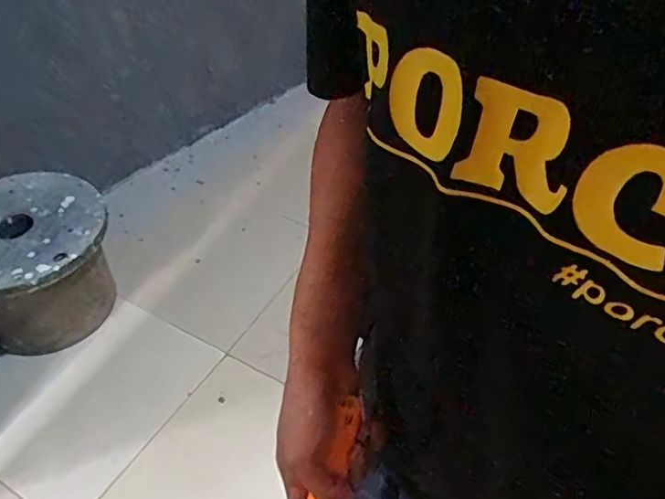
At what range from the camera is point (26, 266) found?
4.919ft

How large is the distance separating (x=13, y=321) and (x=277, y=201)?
3.561 feet

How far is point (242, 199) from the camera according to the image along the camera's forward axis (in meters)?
2.261

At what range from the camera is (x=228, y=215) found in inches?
87.20

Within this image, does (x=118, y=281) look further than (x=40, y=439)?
Yes

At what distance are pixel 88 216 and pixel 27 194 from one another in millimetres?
216

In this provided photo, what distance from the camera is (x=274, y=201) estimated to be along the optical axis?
2.320 meters

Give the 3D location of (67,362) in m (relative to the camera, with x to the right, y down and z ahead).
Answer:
(-0.795, 0.338, 1.695)

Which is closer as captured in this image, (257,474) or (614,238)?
(614,238)

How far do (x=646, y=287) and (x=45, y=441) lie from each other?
1.666m

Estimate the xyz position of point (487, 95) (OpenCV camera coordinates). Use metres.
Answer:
(0.063, -0.062, 0.233)

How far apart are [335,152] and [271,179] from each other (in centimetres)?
188.4

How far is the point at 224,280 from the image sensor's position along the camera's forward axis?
2.104m

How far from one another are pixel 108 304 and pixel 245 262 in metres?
0.535

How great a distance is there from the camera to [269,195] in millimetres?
2315

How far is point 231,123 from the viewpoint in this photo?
2596mm

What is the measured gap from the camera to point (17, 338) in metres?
1.595

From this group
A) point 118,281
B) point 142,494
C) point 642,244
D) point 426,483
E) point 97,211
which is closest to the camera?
point 642,244

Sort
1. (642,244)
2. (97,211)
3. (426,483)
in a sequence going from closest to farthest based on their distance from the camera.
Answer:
(642,244)
(426,483)
(97,211)

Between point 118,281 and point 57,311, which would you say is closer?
point 57,311

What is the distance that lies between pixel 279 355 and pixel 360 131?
1218 millimetres

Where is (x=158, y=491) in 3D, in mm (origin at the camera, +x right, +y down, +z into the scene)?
(-432, 599, 1408)

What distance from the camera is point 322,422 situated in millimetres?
431
